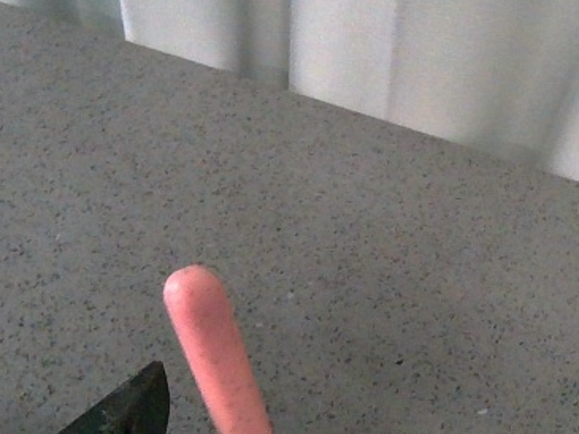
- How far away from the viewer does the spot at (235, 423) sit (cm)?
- Approximately 9.3 centimeters
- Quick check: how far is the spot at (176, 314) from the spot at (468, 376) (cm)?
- Approximately 25.4 centimeters
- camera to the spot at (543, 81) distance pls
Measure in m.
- Approximately 0.407 meters
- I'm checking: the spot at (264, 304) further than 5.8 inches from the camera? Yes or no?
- Yes
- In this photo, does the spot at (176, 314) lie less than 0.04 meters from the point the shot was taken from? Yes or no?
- No
